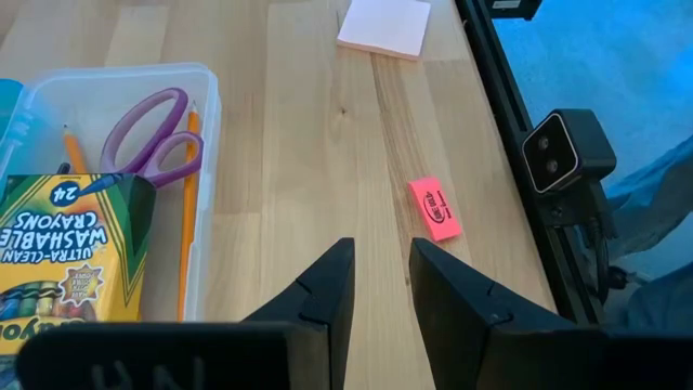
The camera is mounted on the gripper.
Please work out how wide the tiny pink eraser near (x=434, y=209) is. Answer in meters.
0.020 m
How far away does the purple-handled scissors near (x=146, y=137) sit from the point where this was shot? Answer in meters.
0.265 m
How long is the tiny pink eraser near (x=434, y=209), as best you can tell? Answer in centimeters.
4.8 cm
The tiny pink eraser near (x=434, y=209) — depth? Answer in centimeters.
24.2 cm
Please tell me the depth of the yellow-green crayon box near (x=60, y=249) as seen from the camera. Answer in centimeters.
18.4 cm
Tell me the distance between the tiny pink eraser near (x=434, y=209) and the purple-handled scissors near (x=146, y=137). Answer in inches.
8.7 in
